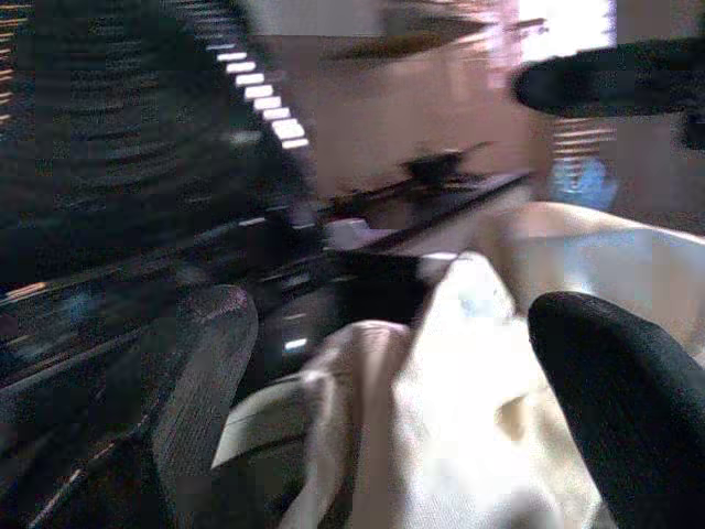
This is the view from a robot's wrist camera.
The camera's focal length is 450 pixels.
Question: Tell me the distance from the camera to the spot at pixel column 134, row 367. (Unit: inches)
Answer: Close to 2.8 inches.

Question: Estimate, in the real 3D scene, the distance from the spot at pixel column 278, row 133 to the spot at pixel column 180, row 332. (Unit: inches)
Answer: Somewhere around 19.5 inches.

Question: please estimate depth for the spot at pixel column 180, row 332
(Unit: inches)
Answer: Somewhere near 3.0 inches.

Question: How far away from the viewer does the spot at pixel column 278, row 133 sit (inches)?
Answer: It's about 21.2 inches away.

Question: Report the depth value at the spot at pixel column 682, row 406. (Unit: inches)
Answer: About 2.5 inches from the camera.

Question: Work out how far the spot at pixel column 214, row 346 is from the camera's viewpoint. (Unit: inches)
Answer: I'd estimate 3.2 inches.

Question: Estimate the camera's range to the spot at pixel column 659, row 418. (Unit: inches)
Answer: Roughly 2.5 inches.

